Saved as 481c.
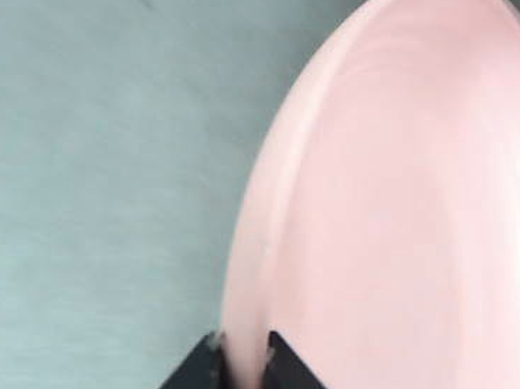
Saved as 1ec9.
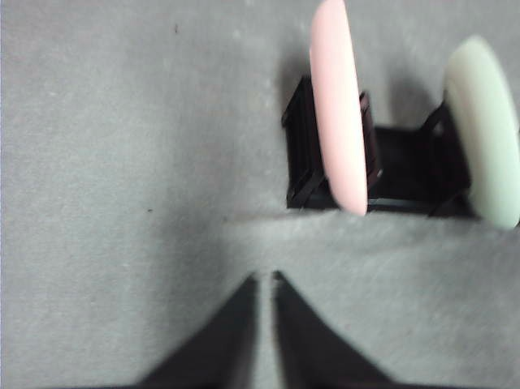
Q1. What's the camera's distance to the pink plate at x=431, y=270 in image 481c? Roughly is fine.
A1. 224 mm.

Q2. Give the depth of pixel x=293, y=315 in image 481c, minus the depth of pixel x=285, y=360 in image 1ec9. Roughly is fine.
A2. 59 mm.

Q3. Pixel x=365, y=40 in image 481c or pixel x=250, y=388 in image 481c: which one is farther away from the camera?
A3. Pixel x=365, y=40 in image 481c.

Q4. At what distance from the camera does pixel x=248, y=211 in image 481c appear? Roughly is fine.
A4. 132 mm.

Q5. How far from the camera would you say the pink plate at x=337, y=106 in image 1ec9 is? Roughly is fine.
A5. 264 mm.

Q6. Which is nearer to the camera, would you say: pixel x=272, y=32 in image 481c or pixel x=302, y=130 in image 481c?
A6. Pixel x=302, y=130 in image 481c.

